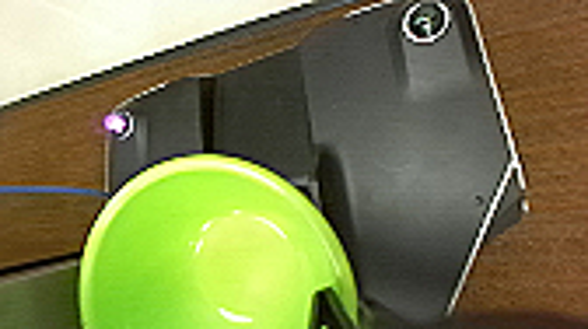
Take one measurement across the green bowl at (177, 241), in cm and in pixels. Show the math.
True size ≈ 12.2 cm
Opposite edges: (89, 241), (337, 241)
Size in the image = 337 - 89 = 248 px
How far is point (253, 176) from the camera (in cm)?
14.8
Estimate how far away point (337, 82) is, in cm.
44.1
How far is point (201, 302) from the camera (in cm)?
17.2
